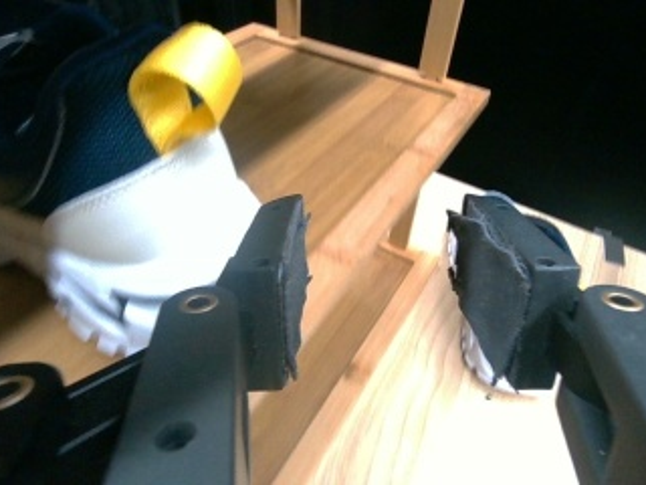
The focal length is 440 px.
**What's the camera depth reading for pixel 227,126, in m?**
0.28 m

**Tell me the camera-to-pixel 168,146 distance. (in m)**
0.15 m

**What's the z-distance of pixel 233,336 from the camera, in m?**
0.07 m

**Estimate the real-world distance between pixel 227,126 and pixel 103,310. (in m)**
0.16 m

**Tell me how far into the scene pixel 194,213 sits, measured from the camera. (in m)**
0.16 m

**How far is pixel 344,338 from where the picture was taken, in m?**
0.38 m

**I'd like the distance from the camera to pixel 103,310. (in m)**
0.16 m

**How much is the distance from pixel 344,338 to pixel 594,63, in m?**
0.82 m

